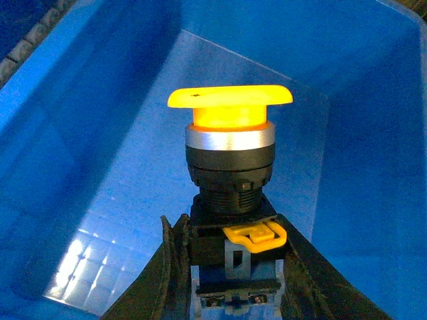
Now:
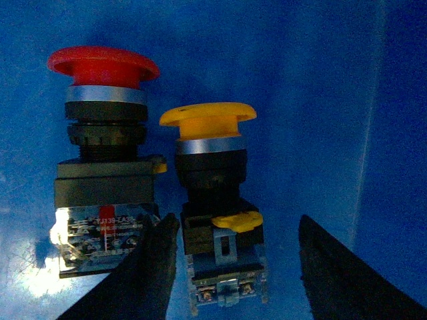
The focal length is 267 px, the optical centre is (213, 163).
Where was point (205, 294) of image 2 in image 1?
moved
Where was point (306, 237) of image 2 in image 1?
on the gripper
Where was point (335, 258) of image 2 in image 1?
on the gripper
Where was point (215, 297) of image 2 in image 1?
moved
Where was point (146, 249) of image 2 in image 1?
on the gripper
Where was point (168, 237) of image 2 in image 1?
on the gripper
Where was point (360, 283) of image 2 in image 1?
on the gripper
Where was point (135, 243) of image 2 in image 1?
on the gripper
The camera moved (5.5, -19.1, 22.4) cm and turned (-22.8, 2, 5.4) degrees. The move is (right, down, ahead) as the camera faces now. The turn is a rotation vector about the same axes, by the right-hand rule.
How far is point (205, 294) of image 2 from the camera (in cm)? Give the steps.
In image 1: it moved, so can't triangulate
Depth ~ 10.9 cm
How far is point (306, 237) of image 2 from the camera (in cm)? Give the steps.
In image 1: it moves with the camera, so can't triangulate
Depth ~ 9.3 cm
